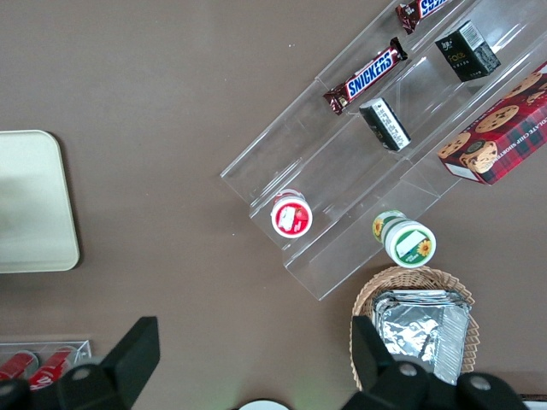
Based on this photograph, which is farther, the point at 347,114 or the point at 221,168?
the point at 221,168

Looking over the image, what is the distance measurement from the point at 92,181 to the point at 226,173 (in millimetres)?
236

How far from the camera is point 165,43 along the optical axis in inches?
21.47

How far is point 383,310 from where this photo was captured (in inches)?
22.81

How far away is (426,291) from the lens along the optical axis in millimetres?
579

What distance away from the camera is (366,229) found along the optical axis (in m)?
0.532

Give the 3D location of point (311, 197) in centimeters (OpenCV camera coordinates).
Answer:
(5.9, -0.9, 61.1)

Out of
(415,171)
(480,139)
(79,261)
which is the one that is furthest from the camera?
(79,261)

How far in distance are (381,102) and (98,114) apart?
0.456 m

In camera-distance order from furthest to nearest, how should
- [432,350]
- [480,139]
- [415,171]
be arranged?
1. [432,350]
2. [415,171]
3. [480,139]

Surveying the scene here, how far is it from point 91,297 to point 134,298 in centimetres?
8.2

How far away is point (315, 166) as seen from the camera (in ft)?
1.946

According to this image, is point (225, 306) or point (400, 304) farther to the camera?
point (225, 306)

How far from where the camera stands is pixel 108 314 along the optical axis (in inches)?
26.09

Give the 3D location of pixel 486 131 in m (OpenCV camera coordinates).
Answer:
(0.233, -0.079, 0.382)

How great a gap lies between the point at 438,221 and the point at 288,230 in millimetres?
348

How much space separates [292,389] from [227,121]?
549mm

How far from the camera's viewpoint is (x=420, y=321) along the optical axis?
0.581 m

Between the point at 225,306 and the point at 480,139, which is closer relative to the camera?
the point at 480,139

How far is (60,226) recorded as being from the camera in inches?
24.19

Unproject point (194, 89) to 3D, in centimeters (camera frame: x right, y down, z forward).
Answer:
(-14.0, -18.8, 56.3)

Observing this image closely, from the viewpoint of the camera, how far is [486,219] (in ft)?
2.037

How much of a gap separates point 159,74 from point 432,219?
1.758 feet
